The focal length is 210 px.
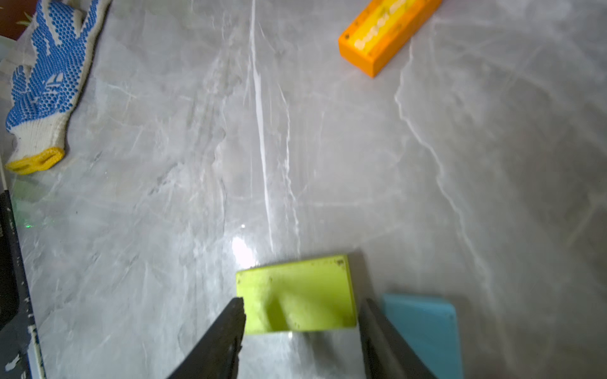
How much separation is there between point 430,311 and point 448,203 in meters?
0.049

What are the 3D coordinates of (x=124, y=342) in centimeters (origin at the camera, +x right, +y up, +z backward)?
(-12.3, -10.0, -14.8)

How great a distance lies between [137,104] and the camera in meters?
0.195

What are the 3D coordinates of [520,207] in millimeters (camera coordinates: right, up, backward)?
(102, -8, -99)

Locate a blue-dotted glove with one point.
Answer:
(46, 81)

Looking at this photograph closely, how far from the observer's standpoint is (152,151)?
0.177 meters

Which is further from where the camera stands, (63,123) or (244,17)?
(63,123)

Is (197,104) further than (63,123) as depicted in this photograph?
No

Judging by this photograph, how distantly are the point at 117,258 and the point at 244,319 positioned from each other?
135 millimetres

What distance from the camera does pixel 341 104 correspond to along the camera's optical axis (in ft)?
0.444

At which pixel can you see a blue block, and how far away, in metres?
(423, 325), 0.090 metres

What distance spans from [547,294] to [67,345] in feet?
0.990

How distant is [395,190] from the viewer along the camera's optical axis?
4.58 inches

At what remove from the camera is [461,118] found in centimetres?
11.4

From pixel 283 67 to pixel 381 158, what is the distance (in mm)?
94

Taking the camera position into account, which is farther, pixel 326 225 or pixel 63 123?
pixel 63 123

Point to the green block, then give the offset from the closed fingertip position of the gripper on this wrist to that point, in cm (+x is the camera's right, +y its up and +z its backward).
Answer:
(295,296), offset (-0.4, 0.1, -1.1)

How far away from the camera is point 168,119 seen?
0.179m

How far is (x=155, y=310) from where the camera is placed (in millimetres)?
146

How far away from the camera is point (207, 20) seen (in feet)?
0.620

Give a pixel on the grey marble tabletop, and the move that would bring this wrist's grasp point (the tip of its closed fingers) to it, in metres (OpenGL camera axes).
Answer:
(164, 197), offset (-0.105, 0.045, -0.068)
